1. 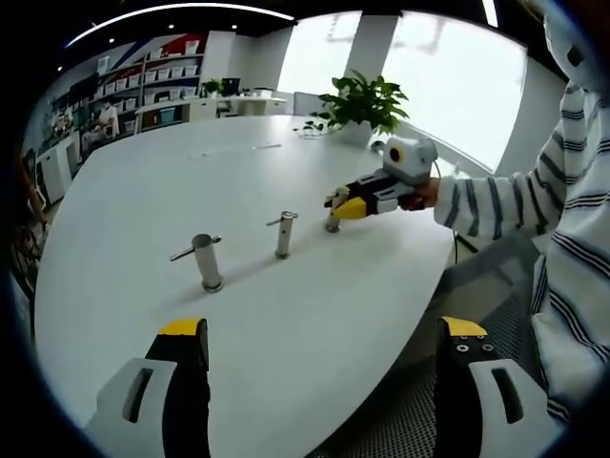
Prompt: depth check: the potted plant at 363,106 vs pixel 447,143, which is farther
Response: pixel 447,143

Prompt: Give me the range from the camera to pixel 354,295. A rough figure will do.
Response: 9 inches

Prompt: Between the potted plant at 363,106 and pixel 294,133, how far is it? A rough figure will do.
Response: 13 inches

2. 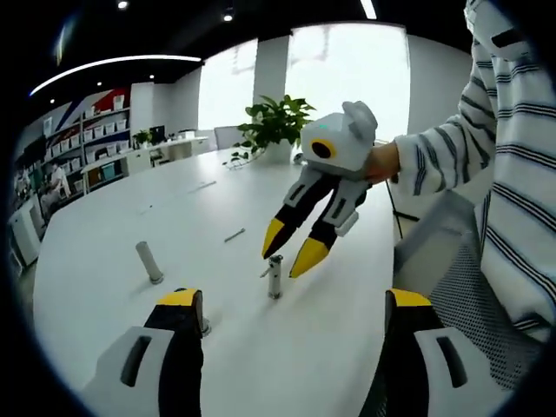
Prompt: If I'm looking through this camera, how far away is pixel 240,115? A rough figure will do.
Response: 118 inches

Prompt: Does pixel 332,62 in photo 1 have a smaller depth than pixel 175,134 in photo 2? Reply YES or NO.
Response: YES

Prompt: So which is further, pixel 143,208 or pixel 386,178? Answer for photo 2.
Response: pixel 143,208

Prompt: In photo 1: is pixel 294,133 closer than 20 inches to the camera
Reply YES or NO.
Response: NO

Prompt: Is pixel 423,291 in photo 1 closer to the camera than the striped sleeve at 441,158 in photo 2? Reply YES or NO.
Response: NO

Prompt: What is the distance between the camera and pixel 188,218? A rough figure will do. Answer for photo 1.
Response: 10 inches

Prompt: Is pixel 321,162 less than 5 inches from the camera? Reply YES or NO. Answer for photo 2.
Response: NO

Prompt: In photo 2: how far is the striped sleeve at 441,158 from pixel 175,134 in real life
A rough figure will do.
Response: 162 inches

